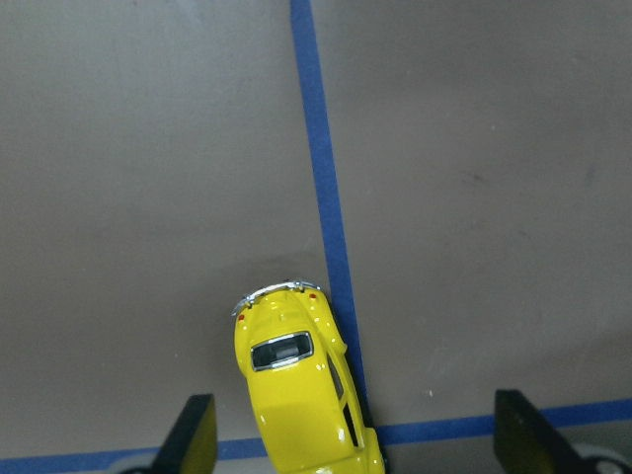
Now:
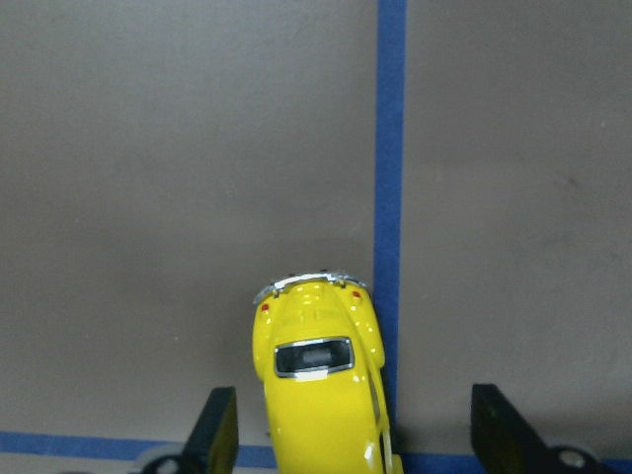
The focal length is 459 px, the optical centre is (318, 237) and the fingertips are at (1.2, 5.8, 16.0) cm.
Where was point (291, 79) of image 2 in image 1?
[238, 130]
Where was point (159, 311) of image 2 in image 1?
[159, 334]
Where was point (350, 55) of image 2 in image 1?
[281, 104]
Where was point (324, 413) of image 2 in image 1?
[295, 397]
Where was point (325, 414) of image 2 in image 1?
[296, 397]
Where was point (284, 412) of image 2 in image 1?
[264, 402]
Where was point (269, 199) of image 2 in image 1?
[234, 229]
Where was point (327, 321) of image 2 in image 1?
[290, 320]
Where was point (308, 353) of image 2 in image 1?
[278, 348]
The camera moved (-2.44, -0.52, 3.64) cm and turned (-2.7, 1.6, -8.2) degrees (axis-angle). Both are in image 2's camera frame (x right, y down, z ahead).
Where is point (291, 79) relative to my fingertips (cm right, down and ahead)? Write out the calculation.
Same point in image 1: (238, 130)
Lens distortion: small
With the camera's turn undone = (238, 130) rotated by (2.7, -1.6, 8.2) degrees = (242, 95)
Disparity in x = 242 - 291 = -49 px
Pixels from centre = 242 - 318 = -76 px
Depth = (focal length * move right - pixels from centre * move ahead) / disparity = (459 * (-2.44) - (-76) * 3.64) / (-49) = (-1119.96 - (-276.64)) / (-49) = -843.32 / (-49) = 17.2 cm
Right of the camera = (x - centre x) * depth / focal length = (291 - 318) * 17.2 / 459 = -1.0 cm
Down from the camera = (y - centre y) * depth / focal length = (79 - 237) * 17.2 / 459 = -5.9 cm
Offset = (right, down, depth) - fingertips = (-1.0, -5.9, 17.2) - (1.2, 5.8, 16.0) = (-2.2, -11.7, 1.2) cm
Is that point where the fingertips would close? no
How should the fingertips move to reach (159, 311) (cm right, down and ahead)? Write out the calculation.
Same point in image 1: (159, 334)
Lens distortion: small
With the camera's turn undone = (159, 334) rotated by (2.7, -1.6, 8.2) degrees = (135, 288)
Disparity in x = 135 - 159 = -24 px
Pixels from centre = 135 - 318 = -183 px
Depth = (focal length * move right - pixels from centre * move ahead) / disparity = (459 * (-2.44) - (-183) * 3.64) / (-24) = (-1119.96 - (-666.12)) / (-24) = -453.84 / (-24) = 18.9 cm
Right of the camera = (x - centre x) * depth / focal length = (159 - 318) * 18.9 / 459 = -6.5 cm
Down from the camera = (y - centre y) * depth / focal length = (311 - 237) * 18.9 / 459 = 3.0 cm
Offset = (right, down, depth) - fingertips = (-6.5, 3.0, 18.9) - (1.2, 5.8, 16.0) = (-7.7, -2.8, 2.9) cm
Is that point where the fingertips would close? no
